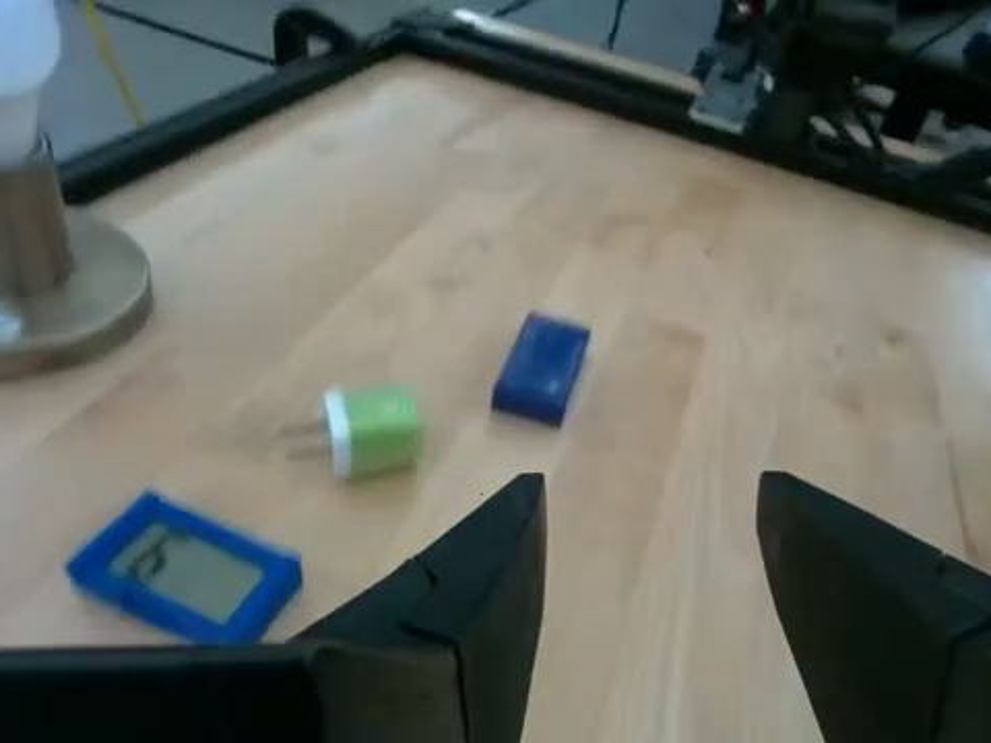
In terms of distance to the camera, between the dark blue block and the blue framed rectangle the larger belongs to the dark blue block.
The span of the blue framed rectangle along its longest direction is 6.5 cm.
